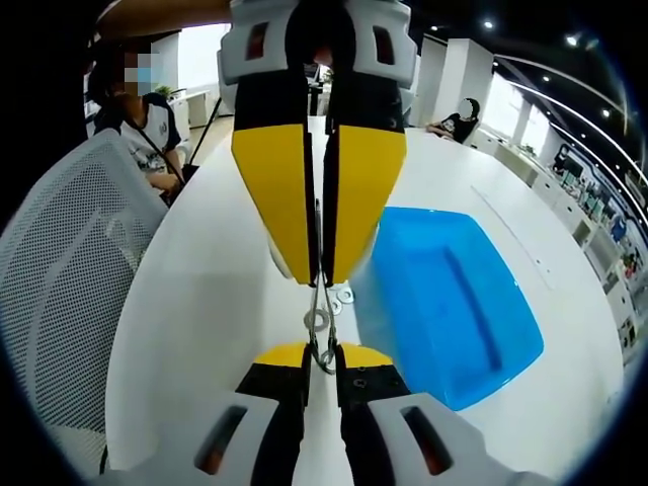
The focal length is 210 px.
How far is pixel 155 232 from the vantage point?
22.5cm

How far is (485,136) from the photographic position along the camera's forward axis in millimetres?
2172

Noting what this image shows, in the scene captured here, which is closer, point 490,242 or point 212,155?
point 490,242

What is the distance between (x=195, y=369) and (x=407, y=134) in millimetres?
808

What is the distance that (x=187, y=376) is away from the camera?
0.365 feet

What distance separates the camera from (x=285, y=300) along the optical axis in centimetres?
17.1

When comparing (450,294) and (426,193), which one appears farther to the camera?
(426,193)

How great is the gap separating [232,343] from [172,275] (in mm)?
96

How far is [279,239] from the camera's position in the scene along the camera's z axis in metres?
0.060

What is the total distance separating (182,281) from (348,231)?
180mm

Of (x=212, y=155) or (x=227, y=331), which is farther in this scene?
(x=212, y=155)

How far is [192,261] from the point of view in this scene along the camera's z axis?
0.605ft

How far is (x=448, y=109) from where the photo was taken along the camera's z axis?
2.923m

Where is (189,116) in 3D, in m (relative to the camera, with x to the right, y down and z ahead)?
(-2.540, -2.438, 2.839)

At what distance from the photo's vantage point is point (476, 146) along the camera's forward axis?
2.496 metres

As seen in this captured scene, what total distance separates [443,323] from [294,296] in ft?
0.444

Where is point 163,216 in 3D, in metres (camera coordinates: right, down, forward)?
(-0.226, -0.044, 0.234)
